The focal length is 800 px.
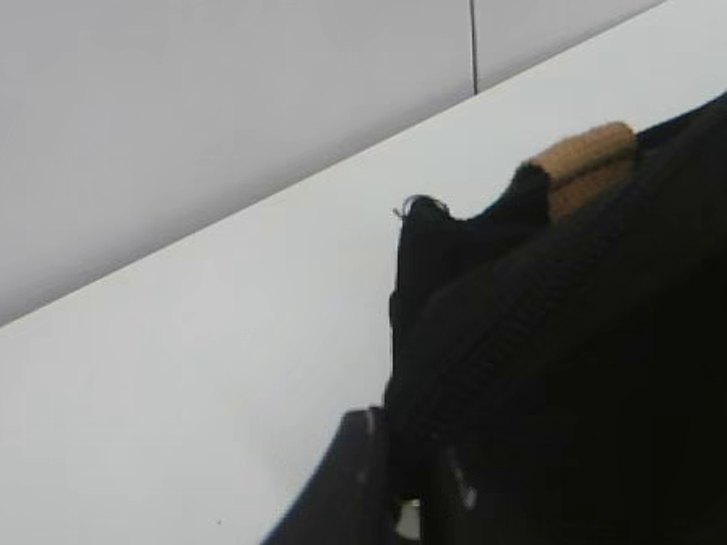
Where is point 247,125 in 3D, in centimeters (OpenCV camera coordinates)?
(-7.4, -9.4, 50.9)

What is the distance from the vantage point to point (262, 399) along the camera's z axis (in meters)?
0.386

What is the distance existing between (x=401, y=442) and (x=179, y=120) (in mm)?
406

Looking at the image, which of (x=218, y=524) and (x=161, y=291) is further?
(x=161, y=291)

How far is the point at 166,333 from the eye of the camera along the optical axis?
43.2 centimetres

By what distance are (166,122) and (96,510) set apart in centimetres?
22.7

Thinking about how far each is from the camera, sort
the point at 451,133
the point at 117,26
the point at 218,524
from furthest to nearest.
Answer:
the point at 451,133, the point at 117,26, the point at 218,524

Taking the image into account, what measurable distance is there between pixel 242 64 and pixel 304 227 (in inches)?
4.17

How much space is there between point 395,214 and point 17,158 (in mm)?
213

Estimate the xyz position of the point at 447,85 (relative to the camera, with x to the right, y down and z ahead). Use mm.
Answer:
(63, -142, 600)

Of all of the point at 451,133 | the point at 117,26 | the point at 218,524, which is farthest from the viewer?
the point at 451,133

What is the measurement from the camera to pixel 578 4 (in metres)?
0.649

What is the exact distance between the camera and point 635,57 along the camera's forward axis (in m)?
0.615

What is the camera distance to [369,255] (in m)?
0.462

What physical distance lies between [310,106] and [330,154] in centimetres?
4.3

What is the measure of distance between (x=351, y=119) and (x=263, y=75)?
3.23 inches

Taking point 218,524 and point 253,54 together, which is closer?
point 218,524

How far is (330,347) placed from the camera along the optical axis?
1.336ft

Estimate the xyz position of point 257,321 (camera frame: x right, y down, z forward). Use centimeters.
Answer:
(-5.7, 2.6, 43.0)

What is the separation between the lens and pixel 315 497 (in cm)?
9.3

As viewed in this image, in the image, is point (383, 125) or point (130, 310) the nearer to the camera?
point (130, 310)

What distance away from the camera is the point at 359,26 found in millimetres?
525

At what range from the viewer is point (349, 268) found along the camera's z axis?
455 mm
